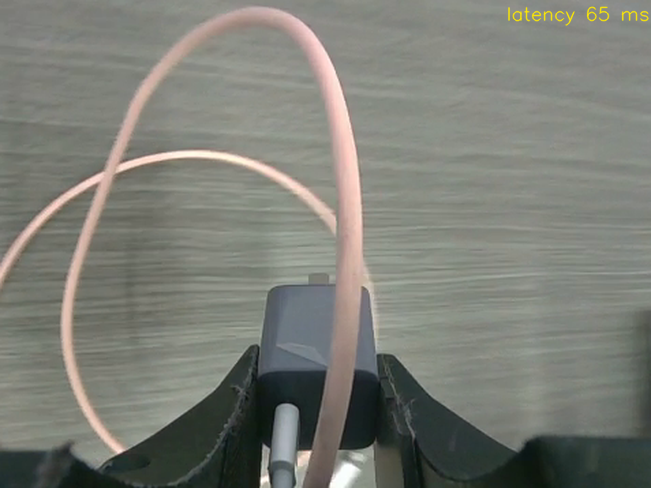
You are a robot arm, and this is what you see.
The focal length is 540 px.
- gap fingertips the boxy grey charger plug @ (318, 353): 0.026m
